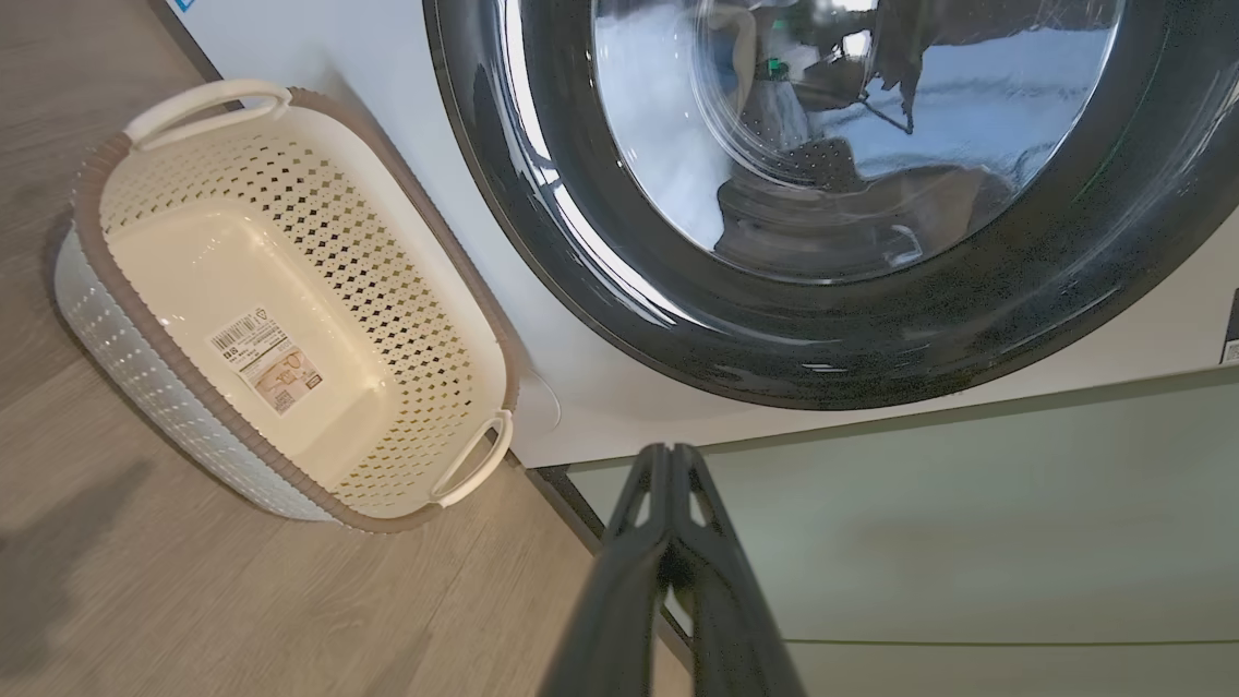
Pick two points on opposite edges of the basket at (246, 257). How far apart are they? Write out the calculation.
Real size ≈ 29.8 cm
Edge pixels: (138, 118), (439, 504)
Size in pixels = √((439 − 138)² + (504 − 118)²) = 489 px
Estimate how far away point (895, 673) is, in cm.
78.0
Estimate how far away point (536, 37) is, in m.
0.349
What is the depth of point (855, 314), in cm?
39.5
